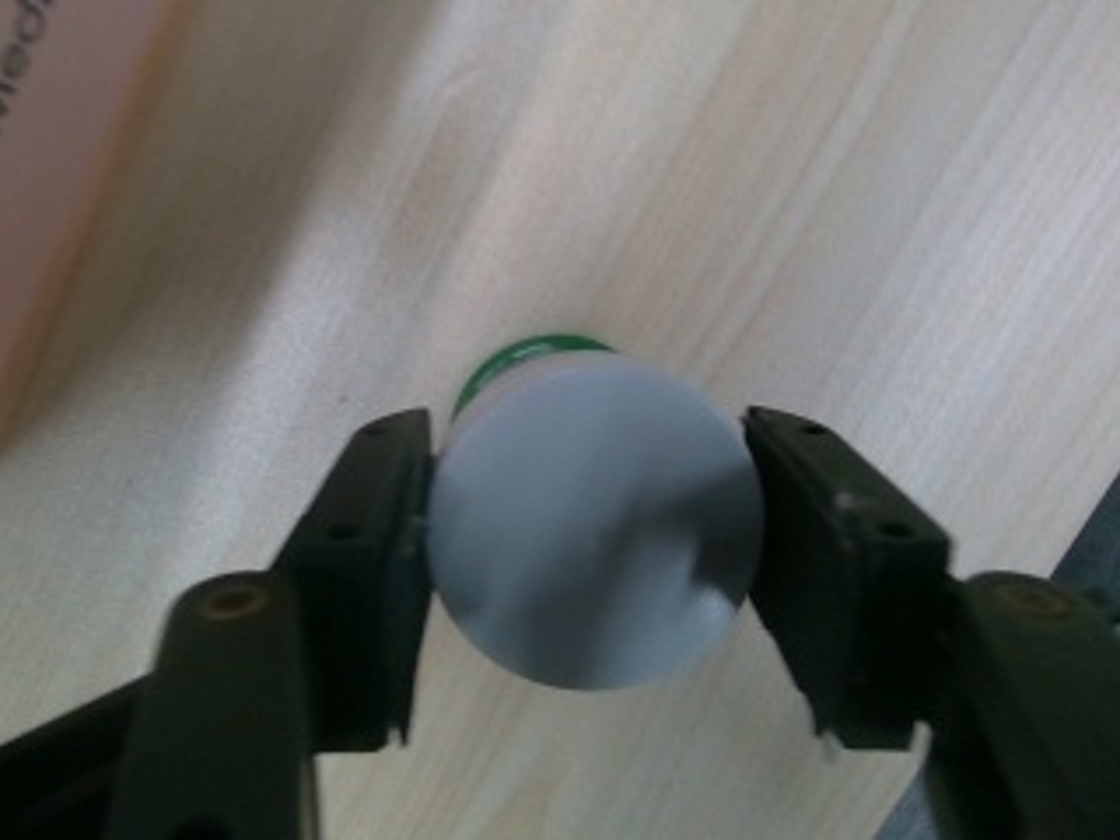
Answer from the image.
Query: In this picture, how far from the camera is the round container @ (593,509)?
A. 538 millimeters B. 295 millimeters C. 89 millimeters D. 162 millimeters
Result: C.
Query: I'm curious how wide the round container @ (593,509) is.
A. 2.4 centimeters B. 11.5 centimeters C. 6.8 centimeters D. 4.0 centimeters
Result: D.
